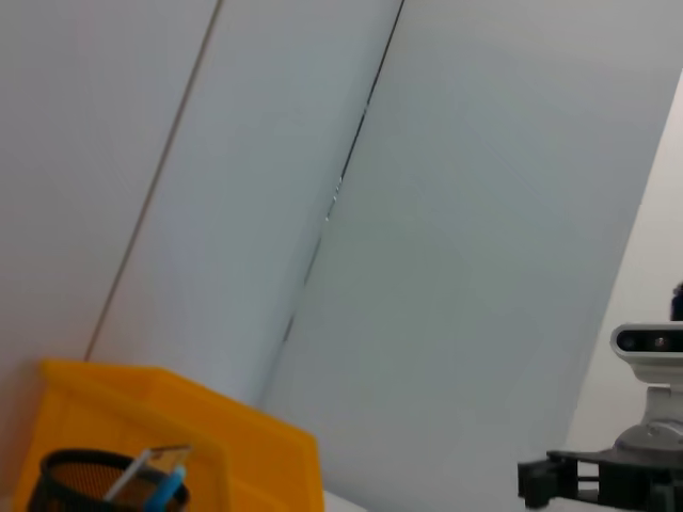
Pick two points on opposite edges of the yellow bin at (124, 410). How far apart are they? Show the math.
Physical span ≈ 22.0 cm
Opposite edges: (33, 436), (311, 436)
Span in pixels = 311 − 33 = 278 px
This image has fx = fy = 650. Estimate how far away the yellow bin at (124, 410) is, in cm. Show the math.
Depth = focal length × physical span / span in pixels = 650 × 22.0 / 278 = 51.4 cm
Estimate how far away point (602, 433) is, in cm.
246.6
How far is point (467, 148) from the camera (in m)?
0.922
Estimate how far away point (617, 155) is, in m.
0.855
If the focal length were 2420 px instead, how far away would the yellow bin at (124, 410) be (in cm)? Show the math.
Depth = focal length × physical span / span in pixels = 2420 × 22.0 / 278 = 191.5 cm
